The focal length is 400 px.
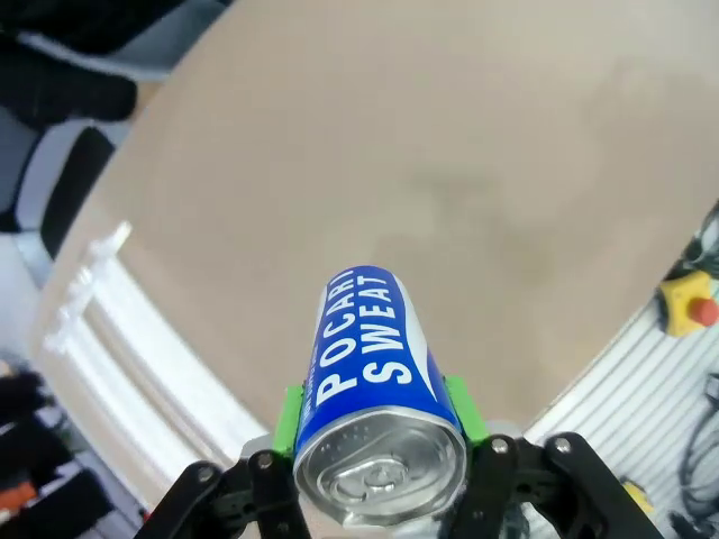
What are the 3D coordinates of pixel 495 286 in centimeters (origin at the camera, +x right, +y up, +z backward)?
(13.0, 0.3, -39.7)

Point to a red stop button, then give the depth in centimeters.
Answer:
(699, 309), 40.7 centimeters

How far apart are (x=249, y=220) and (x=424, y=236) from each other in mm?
187

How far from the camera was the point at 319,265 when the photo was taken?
420 millimetres

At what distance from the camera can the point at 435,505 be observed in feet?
0.37

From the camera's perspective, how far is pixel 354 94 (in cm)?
39.4

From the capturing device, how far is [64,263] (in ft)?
1.55

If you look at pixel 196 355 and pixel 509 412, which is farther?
pixel 196 355

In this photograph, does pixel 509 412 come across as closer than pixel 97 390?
Yes

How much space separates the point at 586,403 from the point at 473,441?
1.744 feet

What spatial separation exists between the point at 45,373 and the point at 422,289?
61.1 cm

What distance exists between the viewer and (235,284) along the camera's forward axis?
436mm

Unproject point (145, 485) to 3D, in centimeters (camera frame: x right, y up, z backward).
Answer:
(-33.6, -29.6, -50.2)

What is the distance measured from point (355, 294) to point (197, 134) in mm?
364

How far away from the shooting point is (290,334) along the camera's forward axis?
1.423ft

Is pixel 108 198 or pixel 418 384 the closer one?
pixel 418 384

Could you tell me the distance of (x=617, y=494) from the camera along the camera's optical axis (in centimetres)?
7.9

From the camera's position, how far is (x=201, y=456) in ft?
1.54
